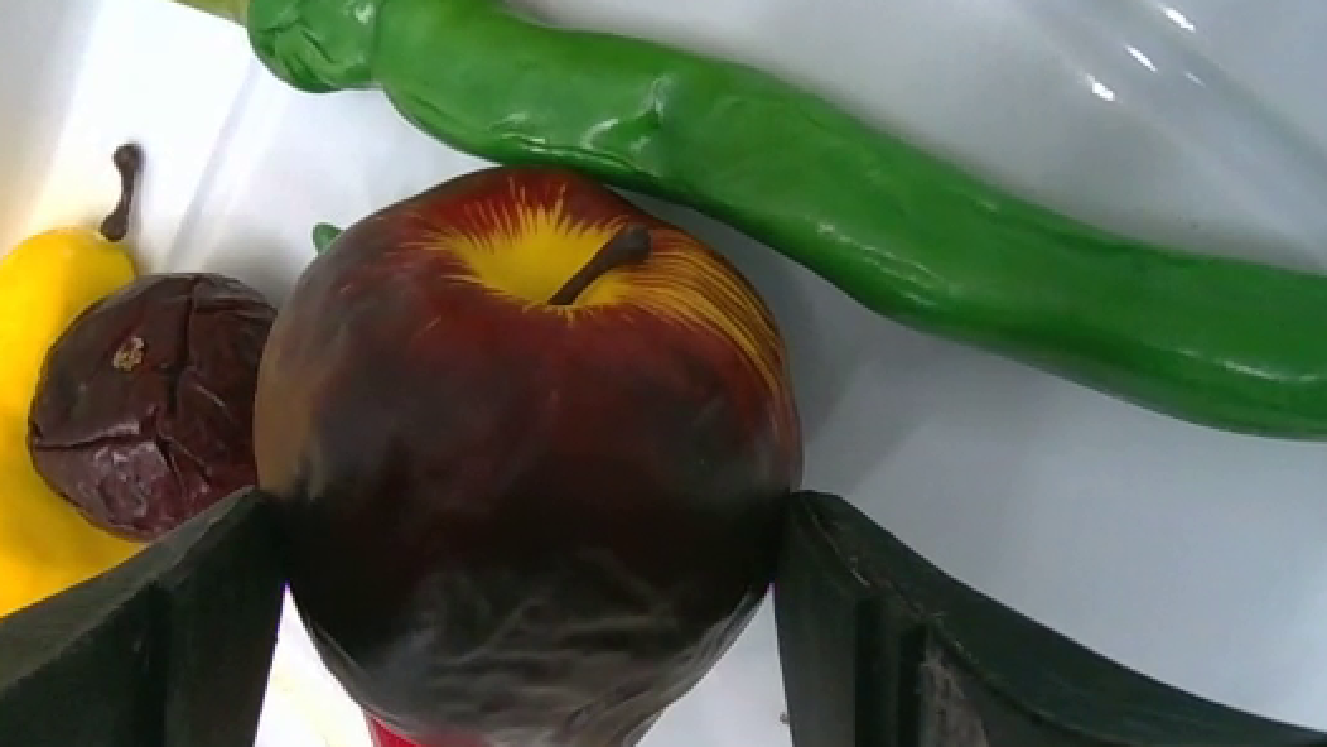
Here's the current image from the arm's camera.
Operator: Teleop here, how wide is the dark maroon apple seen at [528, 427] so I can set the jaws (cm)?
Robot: Looks like 6.6 cm.
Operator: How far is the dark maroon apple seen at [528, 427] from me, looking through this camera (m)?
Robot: That's 0.115 m.
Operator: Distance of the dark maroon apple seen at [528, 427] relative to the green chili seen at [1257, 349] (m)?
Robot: They're about 0.081 m apart.
